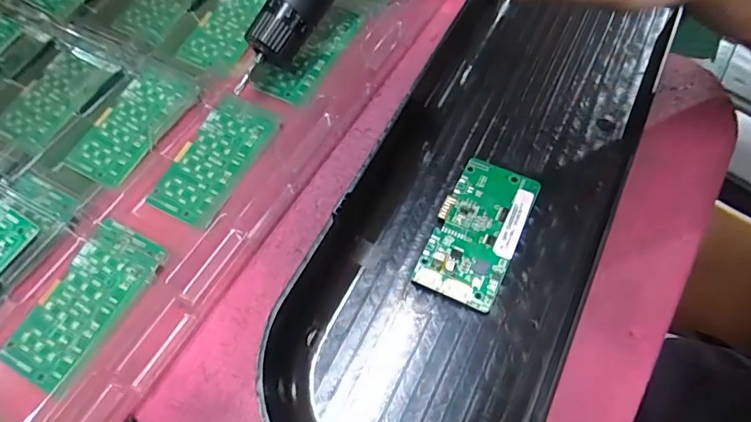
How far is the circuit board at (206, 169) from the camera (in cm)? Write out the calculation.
Opposite edges: (255, 105), (173, 216)
Physical size: about 9.1 cm
Size in the image = sqrt((255 - 173)^2 + (216 - 105)^2) = 138 px
Focal length: about 490 px
Depth = focal length * physical size / size in the image = 490 * 9.1 / 138 = 32.3 cm
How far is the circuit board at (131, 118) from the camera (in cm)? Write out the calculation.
Opposite edges: (179, 73), (85, 177)
Physical size: about 9.7 cm
Size in the image = sqrt((179 - 85)^2 + (177 - 73)^2) = 140 px
Depth = focal length * physical size / size in the image = 490 * 9.7 / 140 = 34.0 cm
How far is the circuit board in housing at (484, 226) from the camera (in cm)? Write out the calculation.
Opposite edges: (505, 169), (448, 298)
Physical size: about 8.5 cm
Size in the image = sqrt((505 - 448)^2 + (298 - 169)^2) = 141 px
Depth = focal length * physical size / size in the image = 490 * 8.5 / 141 = 29.5 cm
